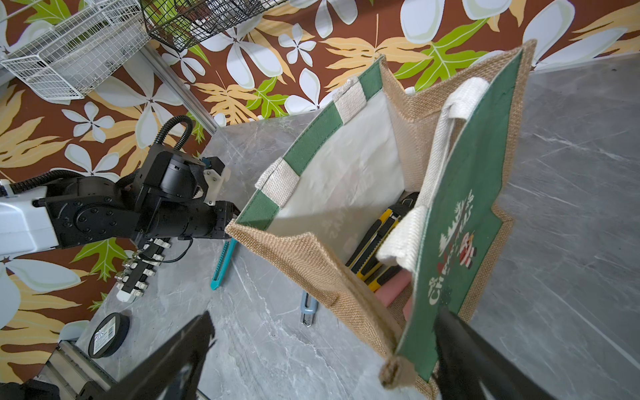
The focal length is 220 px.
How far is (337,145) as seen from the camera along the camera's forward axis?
277 millimetres

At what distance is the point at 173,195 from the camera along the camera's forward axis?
32.2 centimetres

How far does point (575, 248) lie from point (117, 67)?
894 millimetres

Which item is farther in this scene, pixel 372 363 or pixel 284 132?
pixel 284 132

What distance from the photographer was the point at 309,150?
0.251 m

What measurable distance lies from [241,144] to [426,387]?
0.721 metres

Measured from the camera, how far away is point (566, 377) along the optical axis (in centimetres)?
23.1

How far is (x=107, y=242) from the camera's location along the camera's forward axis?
2.102ft

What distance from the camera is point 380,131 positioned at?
308mm

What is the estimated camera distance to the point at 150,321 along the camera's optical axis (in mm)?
487

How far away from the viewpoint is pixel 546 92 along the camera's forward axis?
0.411 meters

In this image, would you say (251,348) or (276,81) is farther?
(276,81)

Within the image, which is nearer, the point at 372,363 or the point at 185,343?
the point at 185,343

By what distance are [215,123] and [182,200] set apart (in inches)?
26.44

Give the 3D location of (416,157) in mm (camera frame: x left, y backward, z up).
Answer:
(-115, -265, 46)

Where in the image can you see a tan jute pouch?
[311,263]

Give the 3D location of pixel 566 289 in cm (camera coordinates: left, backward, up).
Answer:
(-29.4, -26.5, -9.9)

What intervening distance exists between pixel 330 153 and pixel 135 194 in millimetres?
267
